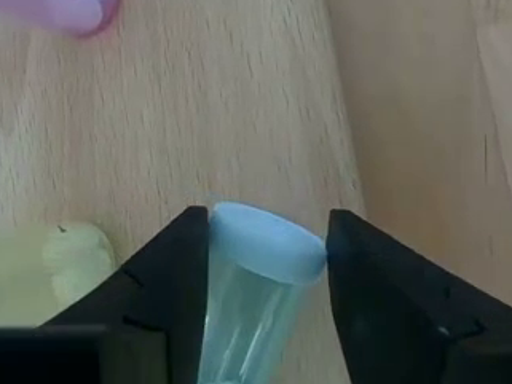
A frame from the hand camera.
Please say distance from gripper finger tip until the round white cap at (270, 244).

0.4cm.

